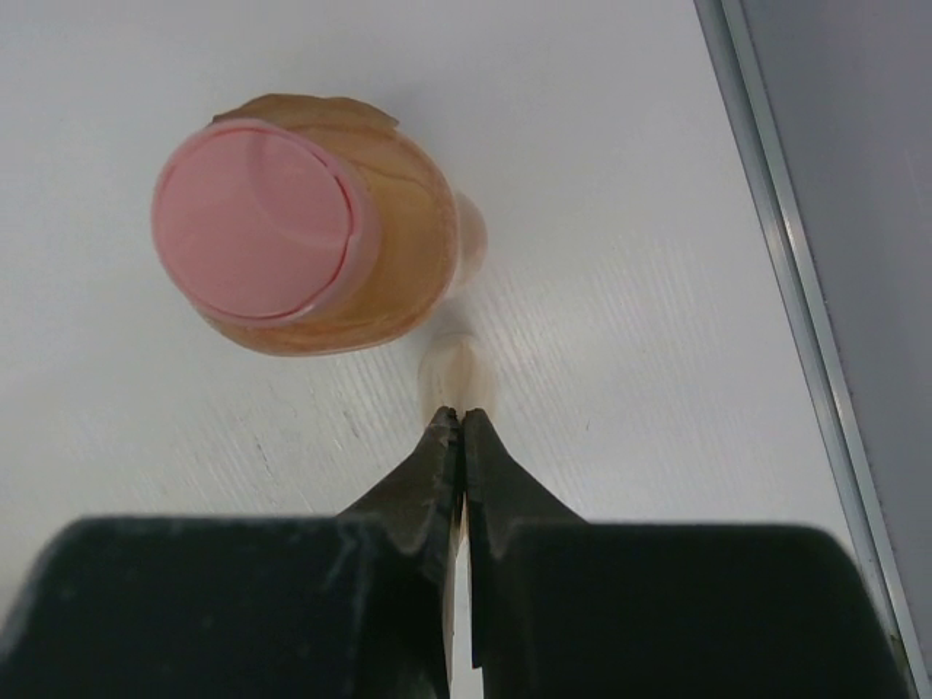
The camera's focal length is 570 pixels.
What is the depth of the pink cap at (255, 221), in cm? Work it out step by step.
Actual span ≈ 3.2 cm
Edge pixels: (162, 263), (358, 176)
Apparent span = √((358 - 162)² + (263 - 176)²) = 214 px
Depth = focal length × actual span / apparent span = 570 × 3.2 / 214 = 8.5 cm
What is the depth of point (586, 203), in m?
0.283
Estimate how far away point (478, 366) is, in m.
0.292
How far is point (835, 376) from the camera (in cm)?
31.3
